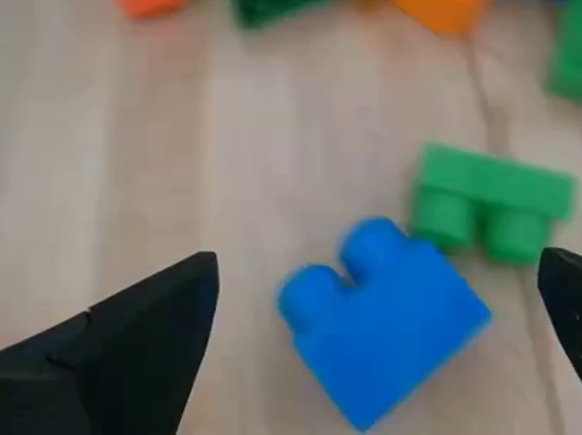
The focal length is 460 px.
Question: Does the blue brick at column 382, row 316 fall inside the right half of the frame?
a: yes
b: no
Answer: a: yes

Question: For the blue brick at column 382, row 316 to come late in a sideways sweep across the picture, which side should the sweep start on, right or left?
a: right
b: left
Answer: b: left

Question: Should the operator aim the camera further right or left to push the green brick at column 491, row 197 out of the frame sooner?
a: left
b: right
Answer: a: left

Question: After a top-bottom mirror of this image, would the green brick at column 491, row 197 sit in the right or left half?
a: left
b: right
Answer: b: right

